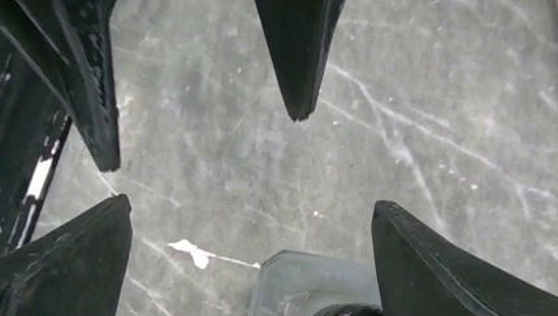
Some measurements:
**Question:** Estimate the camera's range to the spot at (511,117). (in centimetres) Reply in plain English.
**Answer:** From the lens, the spot at (511,117) is about 46.4 cm away.

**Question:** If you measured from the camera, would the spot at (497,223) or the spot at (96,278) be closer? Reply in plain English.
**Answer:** In the depth comparison of the spot at (497,223) and the spot at (96,278), the closer one is the spot at (96,278).

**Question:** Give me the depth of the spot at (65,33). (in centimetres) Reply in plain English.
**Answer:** The z-distance from the camera to the spot at (65,33) is 17.7 cm.

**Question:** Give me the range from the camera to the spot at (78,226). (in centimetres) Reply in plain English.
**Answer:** The depth at the spot at (78,226) is 12.0 cm.

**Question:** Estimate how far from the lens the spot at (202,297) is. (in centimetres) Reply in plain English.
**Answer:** The spot at (202,297) appears at a camera distance of 42.0 cm.

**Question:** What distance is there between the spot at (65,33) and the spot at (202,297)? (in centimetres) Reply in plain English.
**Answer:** Straight-line distance, the spot at (65,33) to the spot at (202,297): 28.2 cm.

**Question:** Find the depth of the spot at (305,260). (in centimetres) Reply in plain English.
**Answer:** The camera sees the spot at (305,260) at a depth of 41.9 cm.

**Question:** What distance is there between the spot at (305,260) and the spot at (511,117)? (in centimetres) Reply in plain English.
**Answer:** From the spot at (305,260) to the spot at (511,117) it is 20.8 cm.

